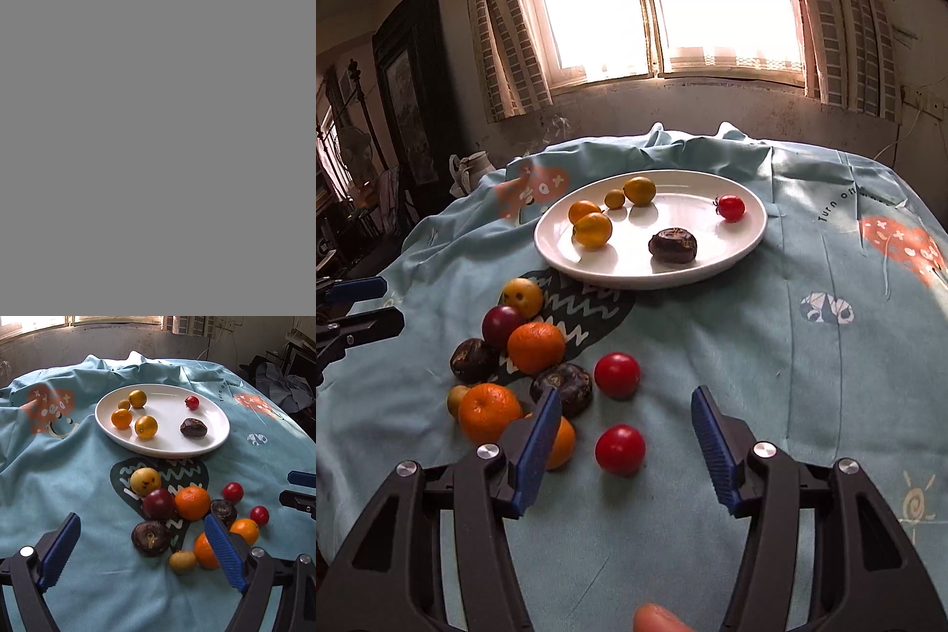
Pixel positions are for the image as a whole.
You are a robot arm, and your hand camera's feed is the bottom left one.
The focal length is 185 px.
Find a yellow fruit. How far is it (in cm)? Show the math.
Position in the image: (145, 480)
Edge pixels: (131, 489), (158, 472)
Apparent size = √((158 − 131)² + (489 − 472)²) = 32 px
True size ≈ 4.0 cm
Depth = focal length × true size / apparent size = 185 × 4.0 / 32 = 23.1 cm
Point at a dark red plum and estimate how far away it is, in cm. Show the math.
Position in the image: (158, 504)
Edge pixels: (145, 515), (172, 496)
Apparent size = √((172 − 145)² + (515 − 496)²) = 33 px
True size ≈ 3.8 cm
Depth = focal length × true size / apparent size = 185 × 3.8 / 33 = 21.3 cm
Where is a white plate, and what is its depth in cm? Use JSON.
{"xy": [217, 418], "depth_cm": 34.9}
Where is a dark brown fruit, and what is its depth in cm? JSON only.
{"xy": [193, 427], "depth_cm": 30.7}
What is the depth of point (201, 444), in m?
0.307
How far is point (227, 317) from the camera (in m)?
0.885
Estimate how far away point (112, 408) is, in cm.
36.4
